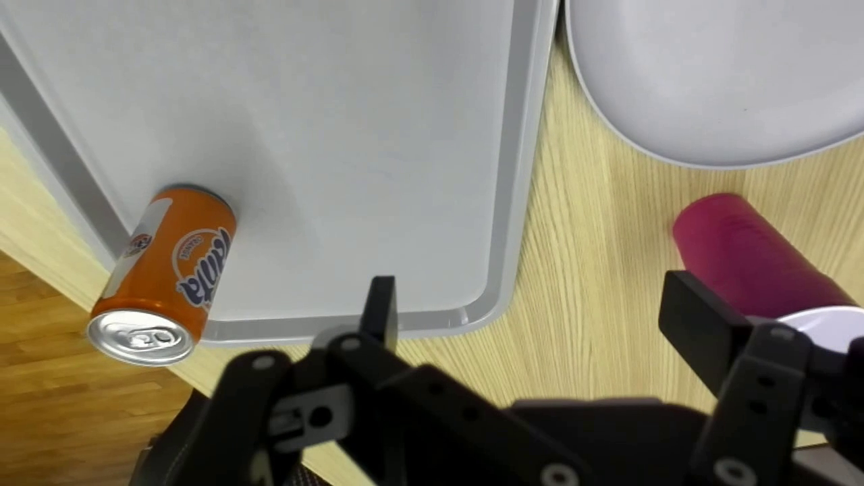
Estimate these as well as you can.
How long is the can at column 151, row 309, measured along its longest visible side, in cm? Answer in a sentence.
It's 11.4 cm long.
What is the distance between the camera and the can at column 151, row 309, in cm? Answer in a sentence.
Its depth is about 26.1 cm.
